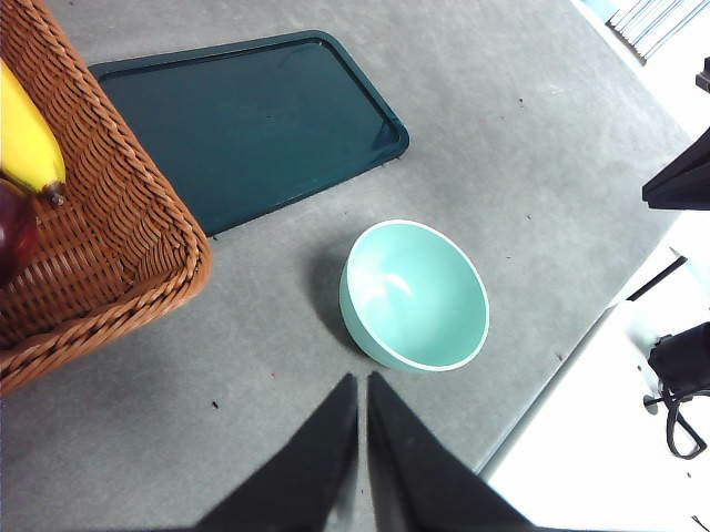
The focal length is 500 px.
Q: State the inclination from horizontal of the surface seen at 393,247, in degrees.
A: 66 deg.
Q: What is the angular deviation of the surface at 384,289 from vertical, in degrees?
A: 88 deg.
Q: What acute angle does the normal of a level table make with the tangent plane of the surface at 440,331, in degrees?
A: 43 deg.
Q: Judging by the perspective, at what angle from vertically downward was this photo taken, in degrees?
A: 38 deg.
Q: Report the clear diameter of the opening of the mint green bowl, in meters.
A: 0.12 metres.
